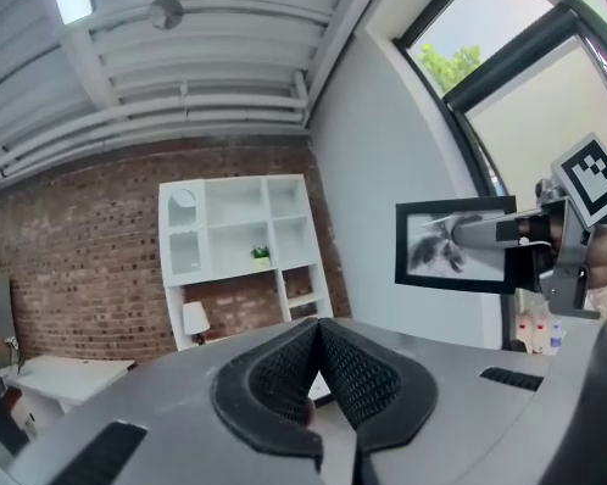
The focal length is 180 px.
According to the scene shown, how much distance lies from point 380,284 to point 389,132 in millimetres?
976

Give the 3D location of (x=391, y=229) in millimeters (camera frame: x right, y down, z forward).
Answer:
(531, -72, 1037)

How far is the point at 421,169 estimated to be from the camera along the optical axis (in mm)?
772

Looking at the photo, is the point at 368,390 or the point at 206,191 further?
the point at 206,191

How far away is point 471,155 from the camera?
0.638 meters

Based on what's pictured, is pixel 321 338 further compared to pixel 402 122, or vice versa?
pixel 402 122

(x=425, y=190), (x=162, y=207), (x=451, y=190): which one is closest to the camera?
(x=451, y=190)

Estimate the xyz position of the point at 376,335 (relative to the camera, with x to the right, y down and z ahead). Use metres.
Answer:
(0.036, 0.047, 0.084)

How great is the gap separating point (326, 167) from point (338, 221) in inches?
20.07

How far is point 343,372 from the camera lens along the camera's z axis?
0.083m

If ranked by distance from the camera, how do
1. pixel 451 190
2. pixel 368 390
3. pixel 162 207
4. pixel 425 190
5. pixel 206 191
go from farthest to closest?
pixel 206 191 → pixel 162 207 → pixel 425 190 → pixel 451 190 → pixel 368 390

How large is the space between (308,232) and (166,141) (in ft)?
4.972

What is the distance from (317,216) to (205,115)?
1271 millimetres

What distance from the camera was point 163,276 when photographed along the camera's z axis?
938 millimetres

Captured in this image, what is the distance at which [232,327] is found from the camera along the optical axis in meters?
1.293

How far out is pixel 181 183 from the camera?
103.5 centimetres

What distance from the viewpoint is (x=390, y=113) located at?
83.9 cm

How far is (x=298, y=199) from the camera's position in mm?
1402

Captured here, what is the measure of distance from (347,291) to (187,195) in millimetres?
1461

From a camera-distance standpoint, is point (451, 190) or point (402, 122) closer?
point (451, 190)

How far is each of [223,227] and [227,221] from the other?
20.9 cm

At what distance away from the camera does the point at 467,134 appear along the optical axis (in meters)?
0.634

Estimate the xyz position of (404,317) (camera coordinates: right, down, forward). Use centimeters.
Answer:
(62.3, 48.1, 103.4)
